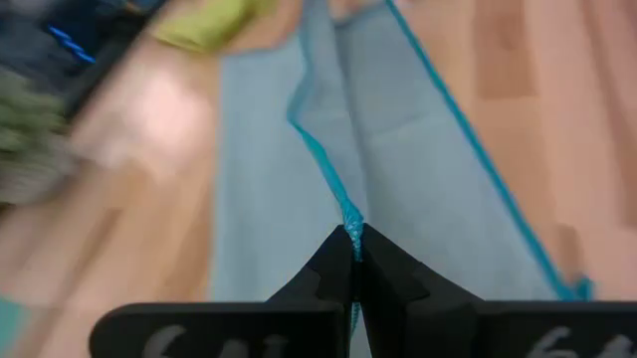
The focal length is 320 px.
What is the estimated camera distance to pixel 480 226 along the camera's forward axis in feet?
0.626

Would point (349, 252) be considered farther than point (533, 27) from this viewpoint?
No

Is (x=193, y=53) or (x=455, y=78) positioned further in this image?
(x=193, y=53)

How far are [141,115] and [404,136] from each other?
34.6 centimetres

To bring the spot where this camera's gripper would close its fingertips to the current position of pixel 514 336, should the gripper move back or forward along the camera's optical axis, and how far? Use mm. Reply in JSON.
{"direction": "back", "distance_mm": 74}

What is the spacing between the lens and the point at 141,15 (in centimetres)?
58.1

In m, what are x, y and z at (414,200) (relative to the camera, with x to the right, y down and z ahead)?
(0.062, 0.012, 0.215)

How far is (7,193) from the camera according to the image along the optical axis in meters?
0.339

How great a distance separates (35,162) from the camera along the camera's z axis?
33.3 centimetres

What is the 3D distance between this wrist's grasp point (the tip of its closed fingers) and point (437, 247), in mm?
104

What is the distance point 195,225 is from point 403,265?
23.6 centimetres

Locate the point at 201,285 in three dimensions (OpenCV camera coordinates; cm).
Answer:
(-8.9, 7.7, 23.7)

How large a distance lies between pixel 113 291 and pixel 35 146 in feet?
0.633

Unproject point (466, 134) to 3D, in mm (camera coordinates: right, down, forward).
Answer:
(103, -34, 229)

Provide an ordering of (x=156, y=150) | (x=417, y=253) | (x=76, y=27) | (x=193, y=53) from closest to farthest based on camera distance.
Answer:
(x=417, y=253) < (x=156, y=150) < (x=193, y=53) < (x=76, y=27)

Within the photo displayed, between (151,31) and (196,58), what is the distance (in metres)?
0.212

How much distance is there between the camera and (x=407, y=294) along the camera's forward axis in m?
0.060

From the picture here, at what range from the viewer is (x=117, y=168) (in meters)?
0.366

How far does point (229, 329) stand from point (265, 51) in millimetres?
403

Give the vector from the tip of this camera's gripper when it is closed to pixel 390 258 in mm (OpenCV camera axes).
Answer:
(7, -1, -32)

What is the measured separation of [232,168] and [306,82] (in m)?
0.116

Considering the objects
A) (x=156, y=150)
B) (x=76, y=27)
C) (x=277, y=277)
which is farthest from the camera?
(x=76, y=27)

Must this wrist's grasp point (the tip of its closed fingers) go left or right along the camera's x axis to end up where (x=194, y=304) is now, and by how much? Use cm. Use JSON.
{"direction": "left", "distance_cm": 2.4}

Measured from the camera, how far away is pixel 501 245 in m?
0.181

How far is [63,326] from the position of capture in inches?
10.31

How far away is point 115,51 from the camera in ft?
1.784
